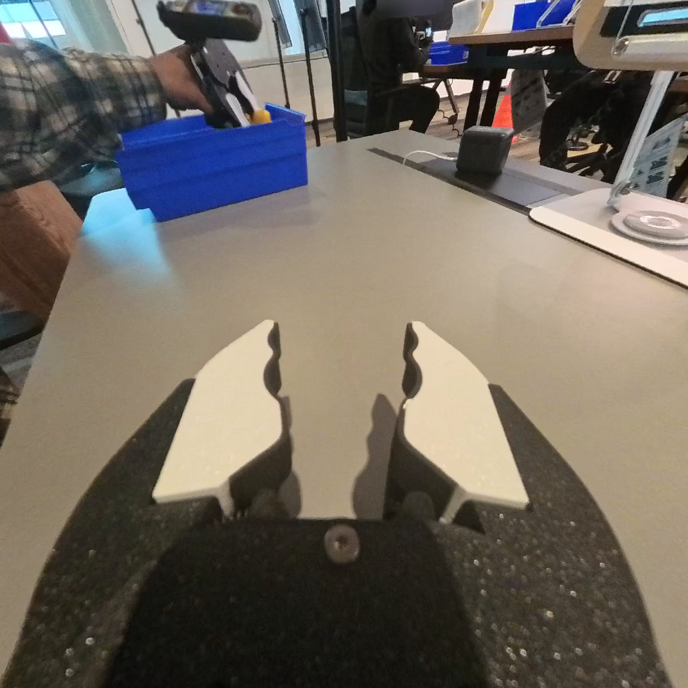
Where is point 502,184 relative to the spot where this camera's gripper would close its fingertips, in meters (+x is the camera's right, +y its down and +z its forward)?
(0.258, -0.251, 0.326)

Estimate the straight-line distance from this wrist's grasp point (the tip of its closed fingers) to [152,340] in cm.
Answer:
22.5

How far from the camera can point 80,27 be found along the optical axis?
295.7cm

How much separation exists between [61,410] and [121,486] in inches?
9.55

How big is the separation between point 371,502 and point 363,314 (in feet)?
0.539

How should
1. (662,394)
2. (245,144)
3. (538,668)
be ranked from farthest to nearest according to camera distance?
(245,144), (662,394), (538,668)

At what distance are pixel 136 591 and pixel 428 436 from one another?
62 millimetres

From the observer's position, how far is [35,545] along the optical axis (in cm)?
16.4

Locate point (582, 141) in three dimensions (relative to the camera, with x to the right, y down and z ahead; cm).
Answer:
(213.5, -181.2, 258.1)

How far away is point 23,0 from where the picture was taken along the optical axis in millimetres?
2741

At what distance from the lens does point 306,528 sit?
0.051m

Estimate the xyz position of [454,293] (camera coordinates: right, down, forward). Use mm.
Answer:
(111, -51, 289)

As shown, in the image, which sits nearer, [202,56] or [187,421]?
[187,421]

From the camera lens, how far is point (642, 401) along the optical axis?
19.4 centimetres

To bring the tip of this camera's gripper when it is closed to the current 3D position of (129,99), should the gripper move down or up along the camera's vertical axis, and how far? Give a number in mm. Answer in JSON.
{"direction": "up", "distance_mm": 328}

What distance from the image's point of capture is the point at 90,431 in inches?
8.33

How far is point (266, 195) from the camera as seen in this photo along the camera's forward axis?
515 millimetres

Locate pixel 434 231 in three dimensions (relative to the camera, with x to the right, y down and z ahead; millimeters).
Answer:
(119, -147, 379)

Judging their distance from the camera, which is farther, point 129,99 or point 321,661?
point 129,99

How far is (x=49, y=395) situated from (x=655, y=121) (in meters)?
2.228

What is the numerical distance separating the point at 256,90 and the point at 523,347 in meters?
5.409

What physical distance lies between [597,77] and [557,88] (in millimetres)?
458

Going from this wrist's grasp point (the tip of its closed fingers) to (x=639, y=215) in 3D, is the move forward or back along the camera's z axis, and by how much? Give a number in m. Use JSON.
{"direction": "forward", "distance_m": 0.197}

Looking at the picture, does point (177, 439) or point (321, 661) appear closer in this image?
point (321, 661)

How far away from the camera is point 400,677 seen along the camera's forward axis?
1.44 inches

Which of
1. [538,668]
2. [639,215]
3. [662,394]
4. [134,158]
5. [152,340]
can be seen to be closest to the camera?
[538,668]

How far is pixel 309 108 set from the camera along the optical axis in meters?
4.442
